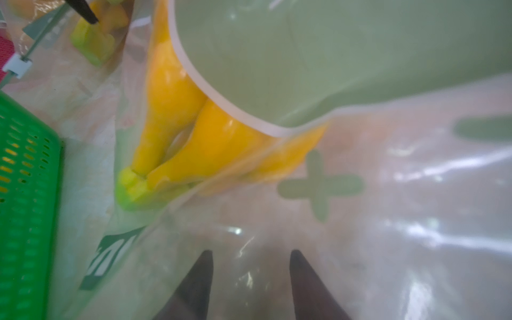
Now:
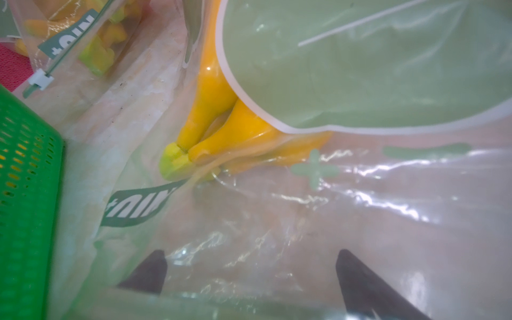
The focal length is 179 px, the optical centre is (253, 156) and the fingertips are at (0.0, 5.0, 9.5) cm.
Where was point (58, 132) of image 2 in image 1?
[55, 132]
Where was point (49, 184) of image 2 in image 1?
[45, 193]
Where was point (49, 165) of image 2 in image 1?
[44, 170]
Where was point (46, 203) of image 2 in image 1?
[42, 216]
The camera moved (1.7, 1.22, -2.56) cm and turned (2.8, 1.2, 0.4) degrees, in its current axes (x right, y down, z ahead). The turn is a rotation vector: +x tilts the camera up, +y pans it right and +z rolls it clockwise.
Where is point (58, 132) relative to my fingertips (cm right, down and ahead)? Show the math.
Match in image 1: (55, 132)
Lens distortion: small
Corrected for the turn = (55, 132) rotated by (-2.8, -1.2, -0.4) degrees = (47, 142)
Disparity in x = 47 - 58 = -11 px
Pixels from centre = 47 - 253 = -206 px
Depth = (focal length × move right - pixels from centre × move ahead) / disparity = (179 × 1.7 - (-206) × (-2.56)) / (-11) = (304.3 - 527.36) / (-11) = -223.06 / (-11) = 20.3 cm
Right of the camera ≈ -22.1 cm
Down from the camera ≈ -2.5 cm
From the fingertips = (right, down, depth) - fingertips = (-22.1, -2.5, 20.3) - (0.0, 5.0, 9.5) = (-22.1, -7.5, 10.8) cm
Between the fingers? no
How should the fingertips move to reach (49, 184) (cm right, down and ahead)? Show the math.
Match in image 1: (45, 193)
Lens distortion: small
Corrected for the turn = (45, 193) rotated by (-2.8, -1.2, -0.4) degrees = (34, 205)
Disparity in y = 205 - 184 = 21 px
Pixels from centre = 205 - 156 = 49 px
Depth = (focal length × move down - pixels from centre × move ahead) / disparity = (179 × 1.22 - 49 × (-2.56)) / 21 = (218.38 - (-125.44)) / 21 = 343.82 / 21 = 16.4 cm
Right of the camera ≈ -18.7 cm
Down from the camera ≈ 2.4 cm
From the fingertips = (right, down, depth) - fingertips = (-18.7, 2.4, 16.4) - (0.0, 5.0, 9.5) = (-18.7, -2.6, 6.9) cm
Between the fingers? no
